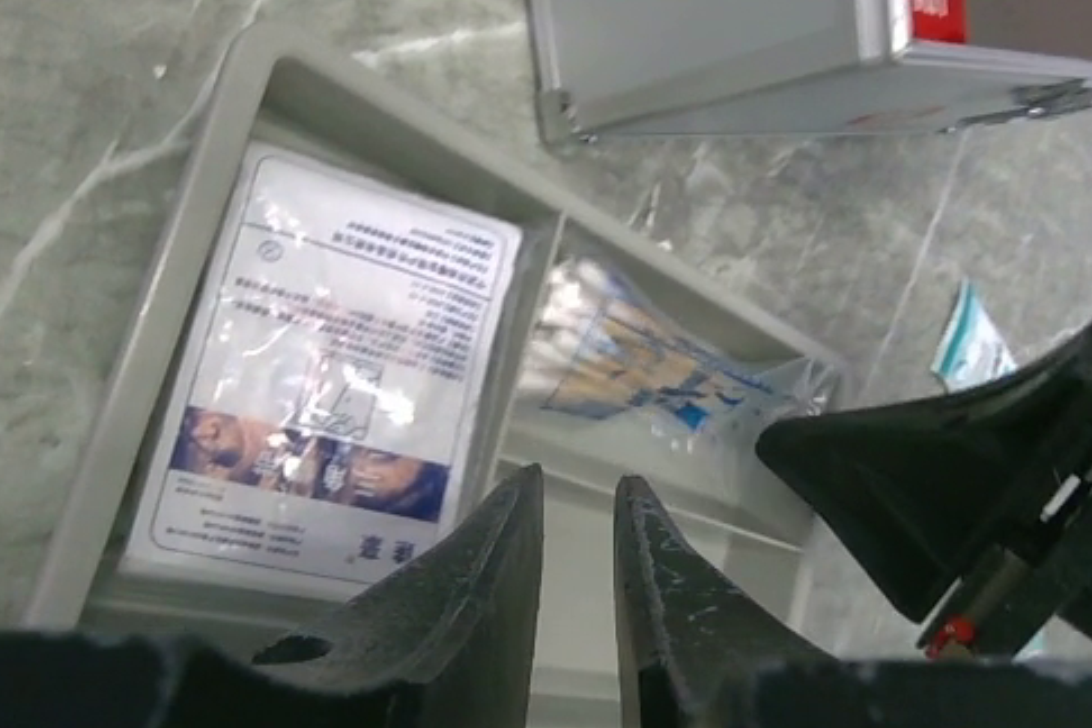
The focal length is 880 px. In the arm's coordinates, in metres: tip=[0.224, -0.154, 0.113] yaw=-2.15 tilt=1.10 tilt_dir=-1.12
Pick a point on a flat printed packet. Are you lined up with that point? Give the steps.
Flat printed packet: at (324, 369)
Spot straight below the gripper: (367, 457)
Offset right in the picture ≈ -0.008 m
Offset up in the picture ≈ 0.020 m
Picture right, in the arm's axes = (cos(yaw), sin(yaw)) = (cos(-2.15), sin(-2.15)) = (-0.547, -0.837)
Picture up, in the arm's axes = (-sin(yaw), cos(yaw)) = (0.837, -0.547)
Move = offset right × picture right + offset up × picture up = -0.008 × (-0.547, -0.837) + 0.020 × (0.837, -0.547) = (0.021, -0.004) m
Target = tip + move = (0.224, -0.154) + (0.021, -0.004) = (0.245, -0.158) m
Distance to move = √(0.021² + (-0.004)²) = 0.021 m
Lined up (within 0.02 m)? 0.021 ≥ 0.02, so no
